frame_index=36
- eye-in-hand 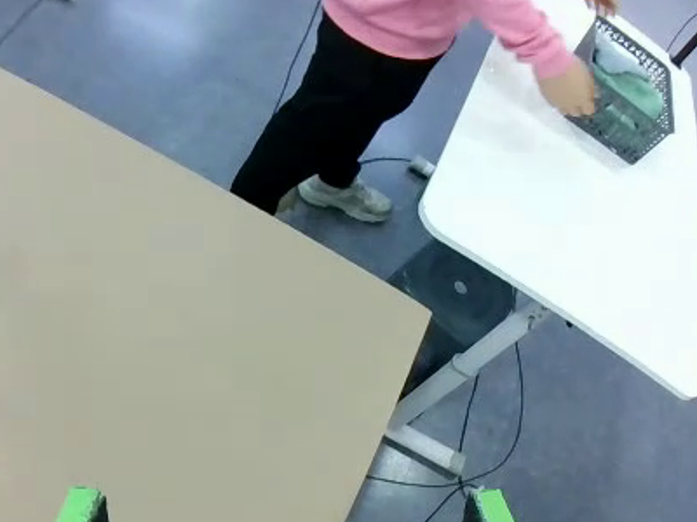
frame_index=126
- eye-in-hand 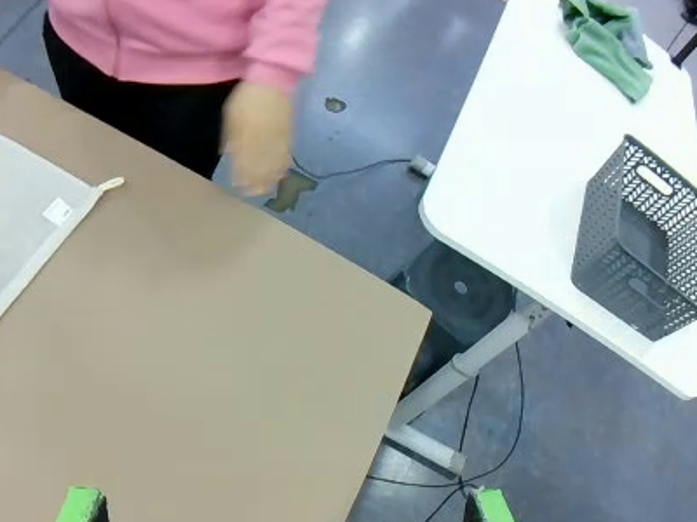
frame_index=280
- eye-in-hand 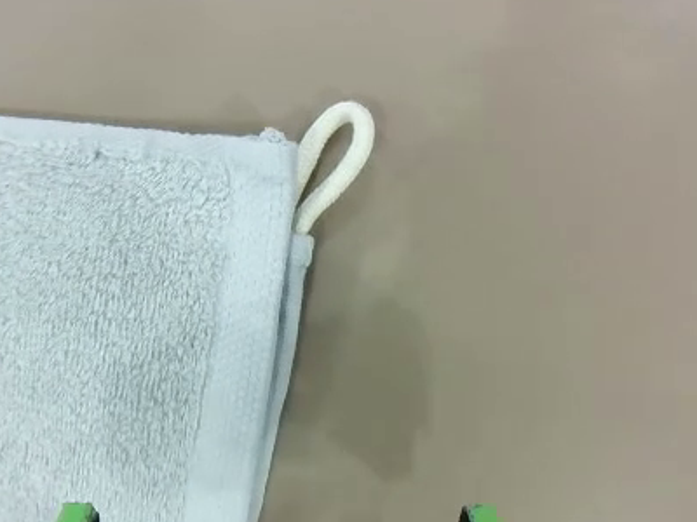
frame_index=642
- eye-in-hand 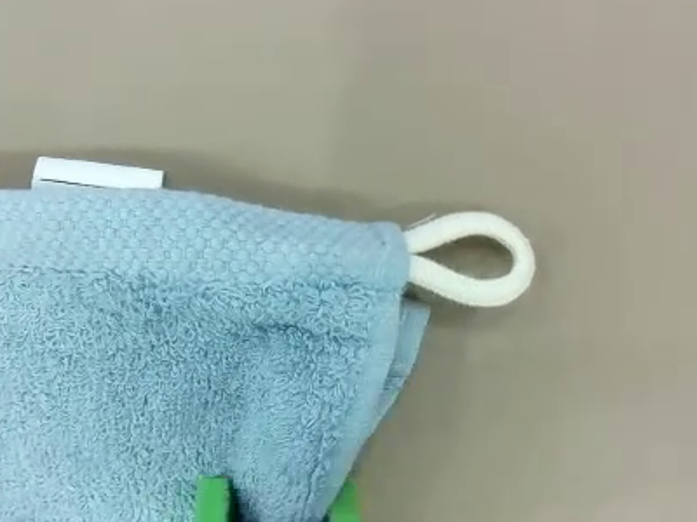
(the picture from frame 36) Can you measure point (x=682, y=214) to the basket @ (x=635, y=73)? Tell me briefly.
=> About 1.0 ft apart.
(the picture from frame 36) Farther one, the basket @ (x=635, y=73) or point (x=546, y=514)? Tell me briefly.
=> Point (x=546, y=514).
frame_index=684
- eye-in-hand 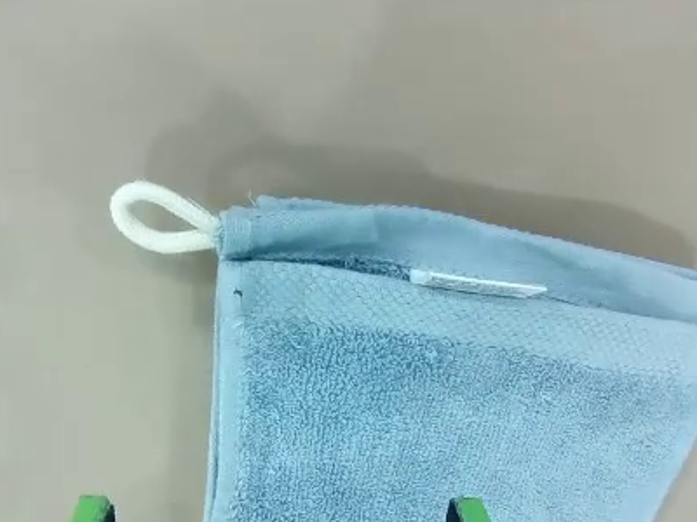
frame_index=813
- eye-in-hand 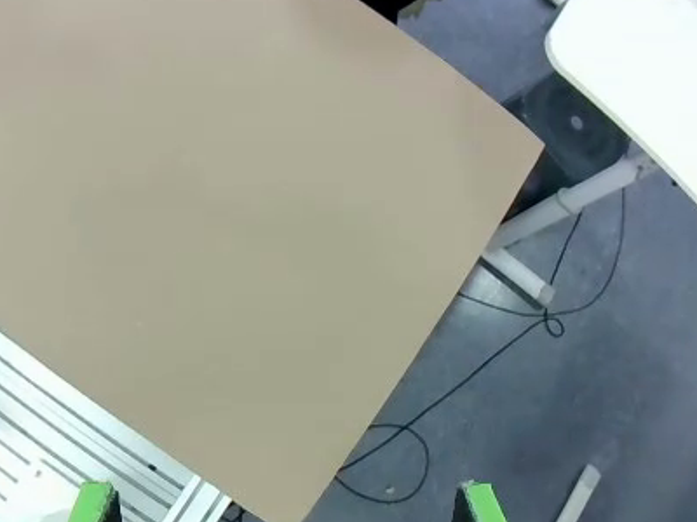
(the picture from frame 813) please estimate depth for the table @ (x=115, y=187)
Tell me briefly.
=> 2.2 ft from the camera.
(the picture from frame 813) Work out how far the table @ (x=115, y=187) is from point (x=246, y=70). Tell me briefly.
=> roughly 0.7 ft
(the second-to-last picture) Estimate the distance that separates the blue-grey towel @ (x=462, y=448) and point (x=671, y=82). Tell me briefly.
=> approx 0.4 ft
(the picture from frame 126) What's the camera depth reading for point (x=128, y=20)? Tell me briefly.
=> Looks like 2.5 ft.
